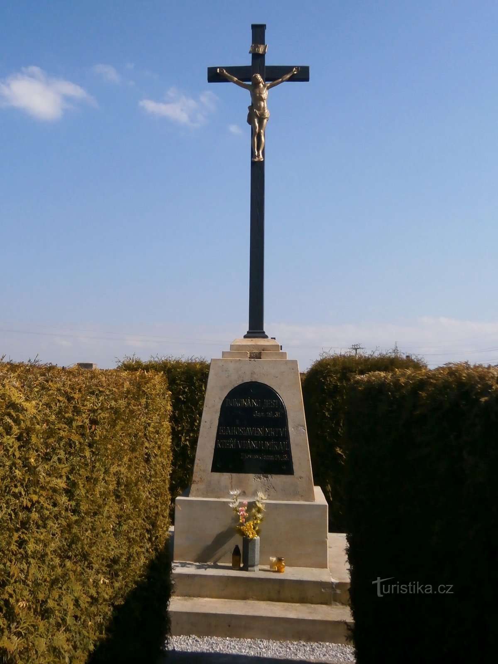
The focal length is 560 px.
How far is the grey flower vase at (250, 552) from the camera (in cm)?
559.8
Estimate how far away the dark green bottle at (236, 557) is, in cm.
568.8
